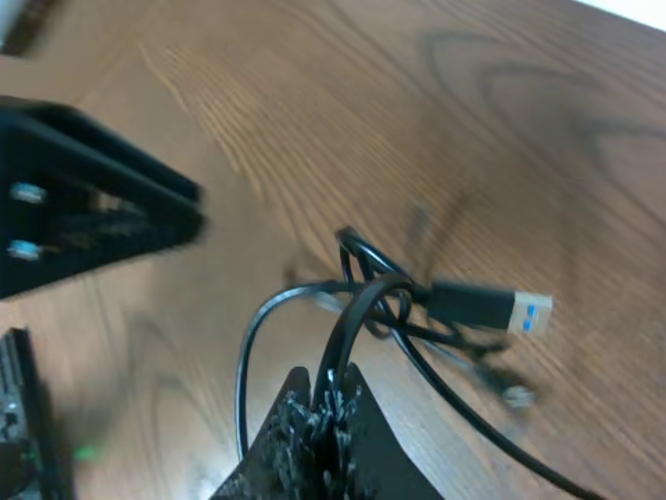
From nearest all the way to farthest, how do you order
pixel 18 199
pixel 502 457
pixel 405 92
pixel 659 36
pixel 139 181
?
pixel 18 199 < pixel 139 181 < pixel 502 457 < pixel 659 36 < pixel 405 92

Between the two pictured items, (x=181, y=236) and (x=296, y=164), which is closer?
(x=181, y=236)

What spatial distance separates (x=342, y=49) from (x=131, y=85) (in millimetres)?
398

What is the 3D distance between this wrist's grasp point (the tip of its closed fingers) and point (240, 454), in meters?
0.36

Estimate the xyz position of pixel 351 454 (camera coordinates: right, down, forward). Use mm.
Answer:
(3, 29, 65)

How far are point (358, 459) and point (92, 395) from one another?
0.56 m

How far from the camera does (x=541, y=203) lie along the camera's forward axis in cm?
37.6

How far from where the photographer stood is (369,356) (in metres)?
0.39

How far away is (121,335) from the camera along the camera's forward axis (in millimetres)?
535

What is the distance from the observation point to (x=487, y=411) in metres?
0.34

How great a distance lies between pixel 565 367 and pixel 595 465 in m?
0.06

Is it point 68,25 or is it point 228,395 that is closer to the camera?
point 228,395

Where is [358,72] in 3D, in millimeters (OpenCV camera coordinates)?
(29, -203, 517)

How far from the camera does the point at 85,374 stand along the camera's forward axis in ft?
1.77

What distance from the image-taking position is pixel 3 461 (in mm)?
460

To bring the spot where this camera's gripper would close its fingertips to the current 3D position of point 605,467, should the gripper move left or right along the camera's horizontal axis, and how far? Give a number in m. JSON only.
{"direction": "right", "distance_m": 0.181}

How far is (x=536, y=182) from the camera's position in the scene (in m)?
0.38

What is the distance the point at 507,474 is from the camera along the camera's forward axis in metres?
0.32

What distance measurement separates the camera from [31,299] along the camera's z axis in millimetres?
645

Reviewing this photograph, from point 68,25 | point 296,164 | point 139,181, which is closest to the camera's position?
point 139,181

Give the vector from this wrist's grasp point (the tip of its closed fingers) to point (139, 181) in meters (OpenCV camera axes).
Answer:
(-0.072, -0.061, 0.078)

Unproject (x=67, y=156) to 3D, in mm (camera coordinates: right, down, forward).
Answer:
(-95, -34, 156)

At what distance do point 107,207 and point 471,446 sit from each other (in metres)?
0.30

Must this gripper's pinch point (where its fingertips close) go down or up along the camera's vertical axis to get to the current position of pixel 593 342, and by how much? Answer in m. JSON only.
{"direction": "down", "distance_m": 0.031}

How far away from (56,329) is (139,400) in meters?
0.20

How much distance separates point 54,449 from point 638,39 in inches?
28.77
